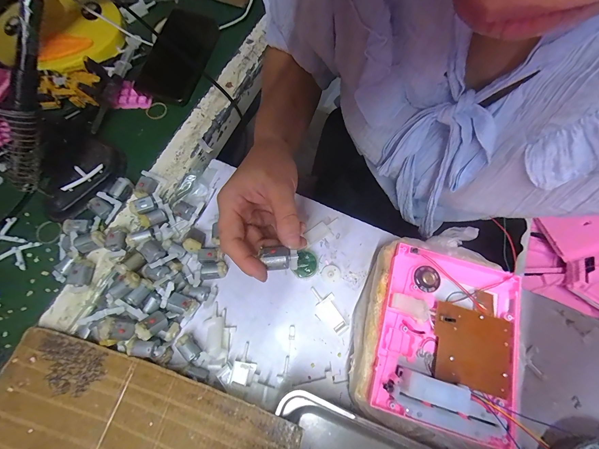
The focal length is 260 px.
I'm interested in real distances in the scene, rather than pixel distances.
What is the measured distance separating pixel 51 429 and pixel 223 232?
0.247 m

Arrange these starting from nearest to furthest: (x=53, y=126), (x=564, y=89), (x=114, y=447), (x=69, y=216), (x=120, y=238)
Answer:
1. (x=564, y=89)
2. (x=114, y=447)
3. (x=120, y=238)
4. (x=69, y=216)
5. (x=53, y=126)

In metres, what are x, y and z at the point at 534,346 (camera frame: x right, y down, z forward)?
(0.267, 0.138, 0.299)

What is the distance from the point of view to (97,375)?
0.845ft

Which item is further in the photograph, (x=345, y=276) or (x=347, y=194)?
(x=347, y=194)

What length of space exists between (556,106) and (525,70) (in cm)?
3.1

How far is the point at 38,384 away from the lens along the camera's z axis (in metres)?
0.252

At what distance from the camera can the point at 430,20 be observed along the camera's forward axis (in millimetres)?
180

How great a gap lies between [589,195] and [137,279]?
40.8cm

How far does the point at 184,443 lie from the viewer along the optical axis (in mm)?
234

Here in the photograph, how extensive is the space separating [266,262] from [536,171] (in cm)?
22.7

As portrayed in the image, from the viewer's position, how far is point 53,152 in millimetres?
359

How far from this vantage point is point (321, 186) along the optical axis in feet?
1.405

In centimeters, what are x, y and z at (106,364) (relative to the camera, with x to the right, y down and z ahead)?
(-19.2, 13.9, 26.2)

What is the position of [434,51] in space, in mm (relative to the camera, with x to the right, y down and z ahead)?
(97, -124, 189)

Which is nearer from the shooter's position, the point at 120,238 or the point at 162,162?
the point at 120,238

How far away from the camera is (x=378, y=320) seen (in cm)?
26.9

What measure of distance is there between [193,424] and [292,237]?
0.632ft

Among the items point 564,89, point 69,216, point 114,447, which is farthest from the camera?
point 69,216

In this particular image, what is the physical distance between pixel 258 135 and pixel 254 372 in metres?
0.251

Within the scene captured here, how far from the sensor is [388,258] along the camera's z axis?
293 millimetres

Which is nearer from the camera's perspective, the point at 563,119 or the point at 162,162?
the point at 563,119

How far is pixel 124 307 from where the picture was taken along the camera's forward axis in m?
0.273
